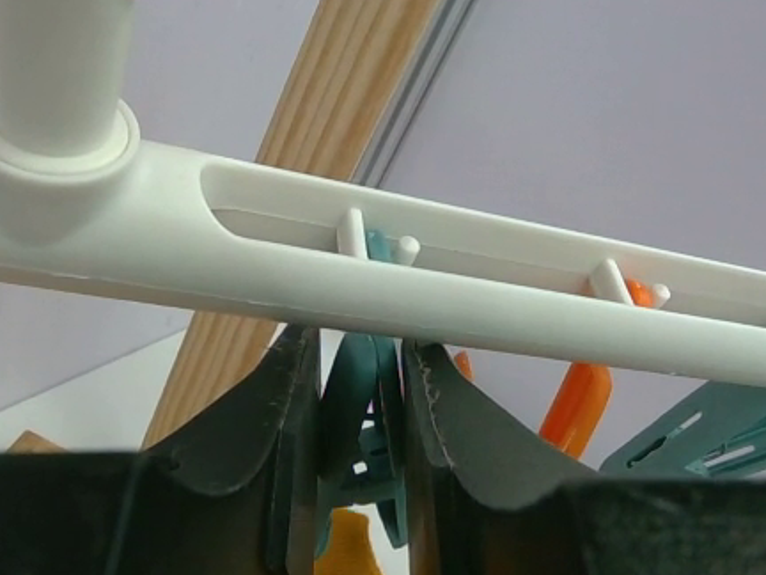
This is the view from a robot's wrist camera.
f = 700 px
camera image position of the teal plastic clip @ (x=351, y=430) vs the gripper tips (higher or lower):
Lower.
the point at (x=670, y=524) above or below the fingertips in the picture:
Below.
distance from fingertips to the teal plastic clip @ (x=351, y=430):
2.9 cm.
